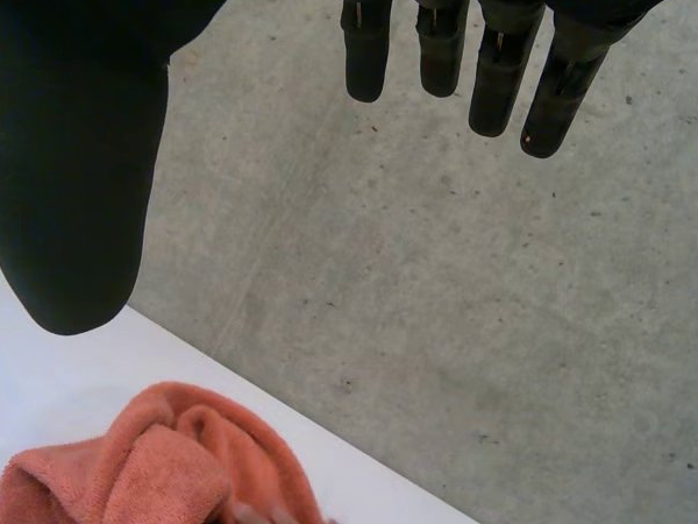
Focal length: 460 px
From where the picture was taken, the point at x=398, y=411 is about 66 centimeters away.
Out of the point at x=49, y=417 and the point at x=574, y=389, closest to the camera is the point at x=49, y=417.
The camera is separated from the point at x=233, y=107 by 72 centimeters.
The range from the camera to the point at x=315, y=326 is 68 centimeters.
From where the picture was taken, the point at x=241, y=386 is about 68 centimeters away.
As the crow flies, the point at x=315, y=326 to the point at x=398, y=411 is 17 centimeters.
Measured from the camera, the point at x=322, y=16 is 68 centimeters away.
